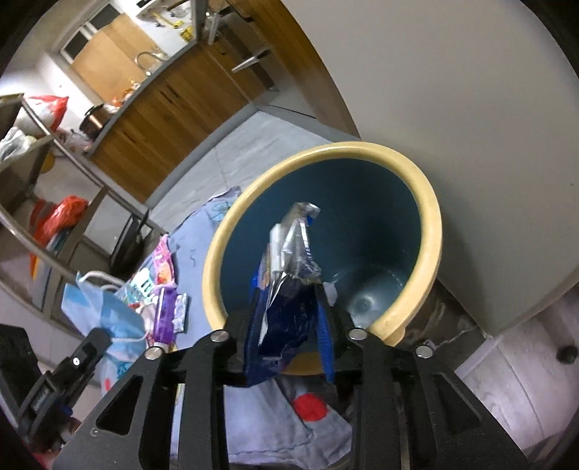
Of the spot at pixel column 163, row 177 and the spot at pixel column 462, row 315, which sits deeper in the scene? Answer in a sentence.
Given the spot at pixel column 163, row 177 and the spot at pixel column 462, row 315, the farther one from the lens is the spot at pixel column 163, row 177.
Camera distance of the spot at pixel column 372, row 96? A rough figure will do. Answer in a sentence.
Measured from the camera, the spot at pixel column 372, row 96 is 0.18 metres away.
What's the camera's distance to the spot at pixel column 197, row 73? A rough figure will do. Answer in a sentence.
The spot at pixel column 197, row 73 sits 1.15 metres from the camera.
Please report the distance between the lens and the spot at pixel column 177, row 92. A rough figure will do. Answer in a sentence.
The camera is separated from the spot at pixel column 177, row 92 by 1.18 metres.
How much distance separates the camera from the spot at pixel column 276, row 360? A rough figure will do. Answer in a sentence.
Measured from the camera, the spot at pixel column 276, row 360 is 0.10 metres away.
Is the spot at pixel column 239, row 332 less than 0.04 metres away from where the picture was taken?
No
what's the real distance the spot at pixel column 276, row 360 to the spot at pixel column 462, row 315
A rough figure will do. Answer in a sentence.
The actual distance between the spot at pixel column 276, row 360 and the spot at pixel column 462, row 315 is close to 0.36 metres.
